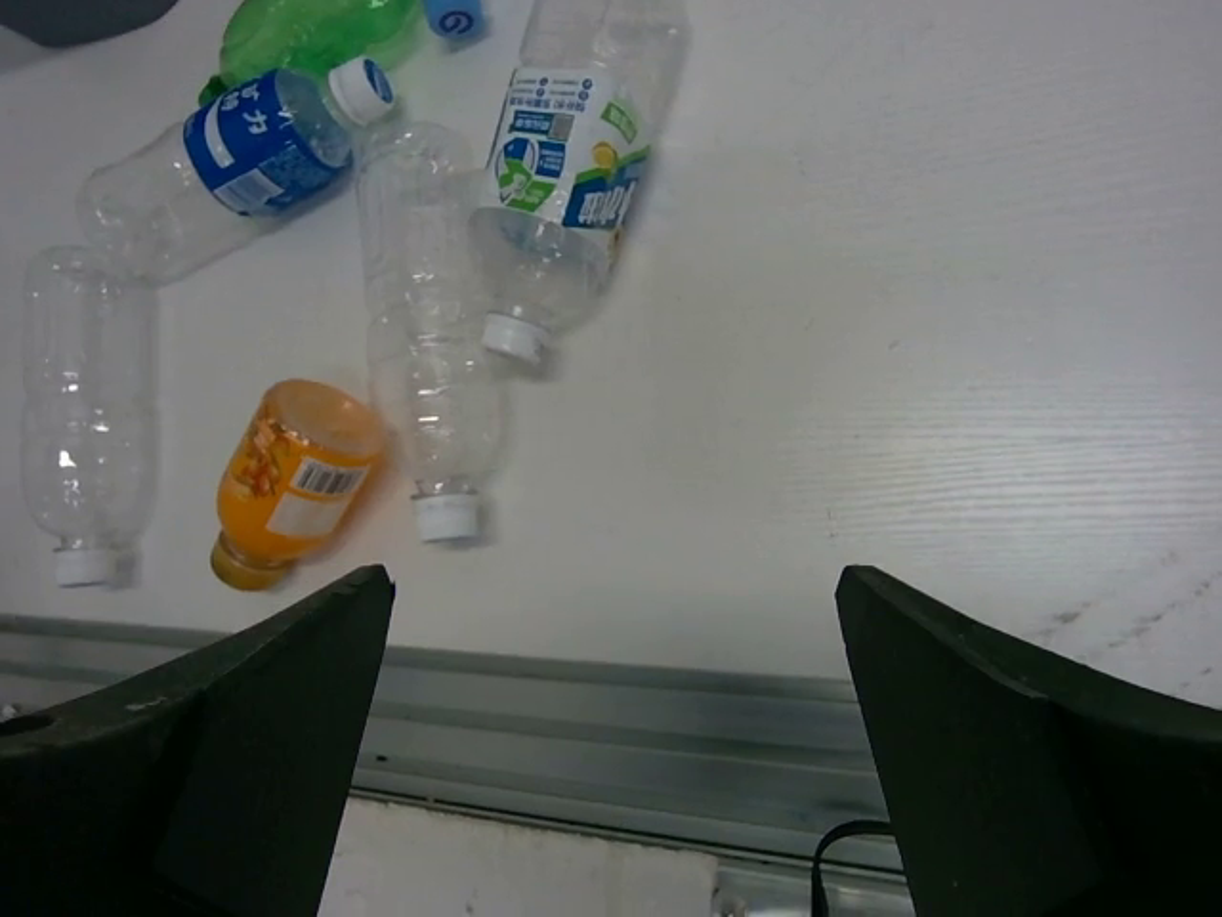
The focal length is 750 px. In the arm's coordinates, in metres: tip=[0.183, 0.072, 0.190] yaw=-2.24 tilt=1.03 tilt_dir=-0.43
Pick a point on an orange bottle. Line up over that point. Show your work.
Orange bottle: at (312, 447)
Spot straight below the gripper: (784, 572)
Gap right in the picture ≈ -0.211 m
Gap up in the picture ≈ 0.062 m
Picture right, in the arm's axes = (cos(yaw), sin(yaw)) = (cos(-2.24), sin(-2.24)) = (-0.620, -0.784)
Picture up, in the arm's axes = (-sin(yaw), cos(yaw)) = (0.784, -0.620)
Move = gap right × picture right + gap up × picture up = -0.211 × (-0.620, -0.784) + 0.062 × (0.784, -0.620) = (0.179, 0.127) m
New position = tip + move = (0.183, 0.072) + (0.179, 0.127) = (0.362, 0.199) m
Distance to move = √(0.179² + 0.127²) = 0.219 m
Lined up before the move (within 0.02 m)? 0.219 ≥ 0.02, so no
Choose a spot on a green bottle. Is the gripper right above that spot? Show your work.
Green bottle: at (308, 37)
Spot straight below the gripper: (784, 572)
Gap right in the picture ≈ -0.254 m
Gap up in the picture ≈ 0.312 m
Picture right, in the arm's axes = (cos(yaw), sin(yaw)) = (cos(-2.24), sin(-2.24)) = (-0.620, -0.784)
Picture up, in the arm's axes = (-sin(yaw), cos(yaw)) = (0.784, -0.620)
Move = gap right × picture right + gap up × picture up = -0.254 × (-0.620, -0.784) + 0.312 × (0.784, -0.620) = (0.402, 0.006) m
New position = tip + move = (0.183, 0.072) + (0.402, 0.006) = (0.585, 0.078) m
Distance to move = √(0.402² + 0.006²) = 0.402 m
Lined up (within 0.02 m)? 0.402 ≥ 0.02, so no
